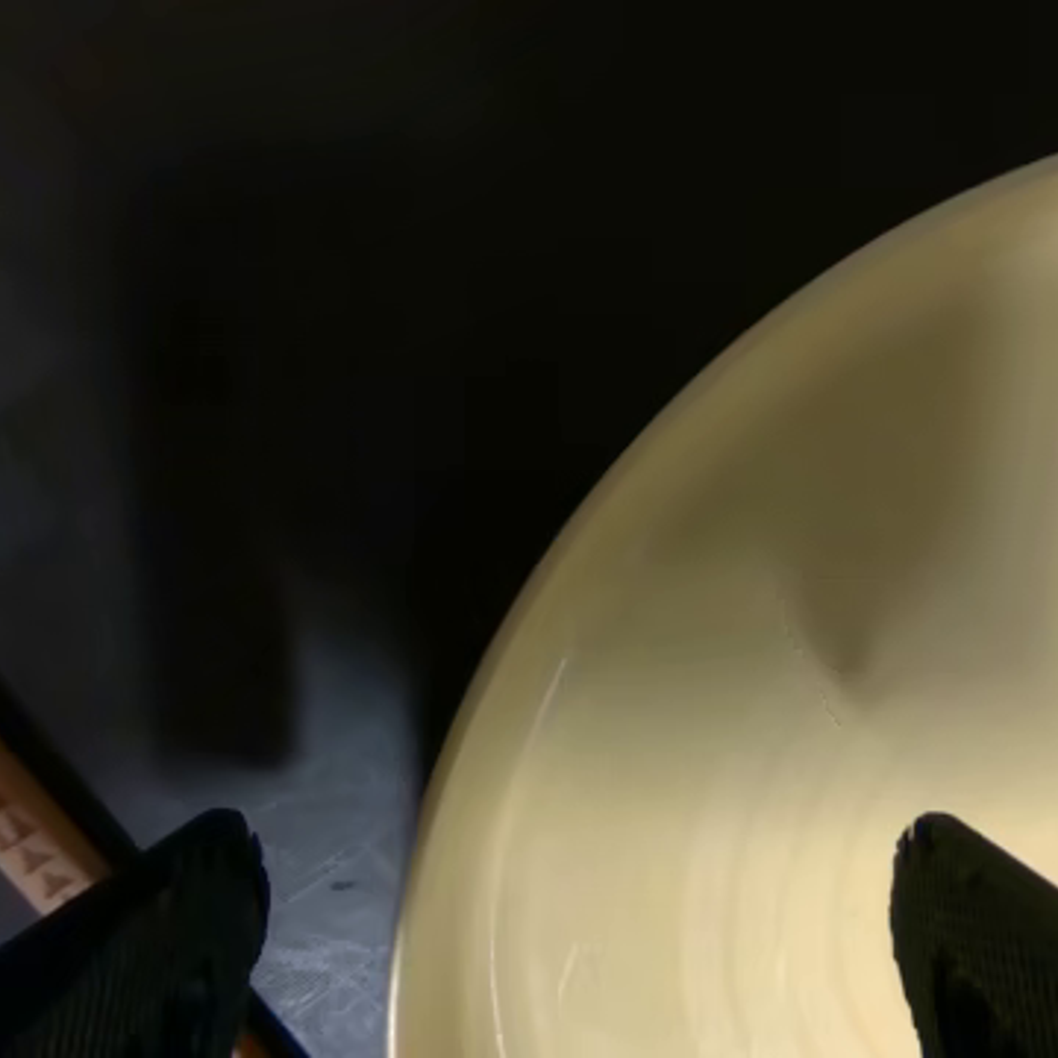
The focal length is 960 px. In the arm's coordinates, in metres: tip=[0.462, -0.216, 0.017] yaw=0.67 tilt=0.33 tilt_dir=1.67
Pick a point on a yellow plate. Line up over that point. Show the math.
Yellow plate: pixel (1024, 562)
Going straight down, the gripper lands at: (535, 805)
Error right in the picture ≈ 0.057 m
Error up in the picture ≈ 0.027 m
Picture right, in the arm's axes = (cos(yaw), sin(yaw)) = (cos(0.67), sin(0.67)) = (0.784, 0.621)
Picture up, in the arm's axes = (-sin(yaw), cos(yaw)) = (-0.621, 0.784)
Move = error right × picture right + error up × picture up = 0.057 × (0.784, 0.621) + 0.027 × (-0.621, 0.784) = (0.028, 0.057) m
Target = tip + move = (0.462, -0.216) + (0.028, 0.057) = (0.490, -0.159) m
Length of the move = √(0.028² + 0.057²) = 0.064 m
Lined up before the move (within 0.02 m)? 0.064 ≥ 0.02, so no
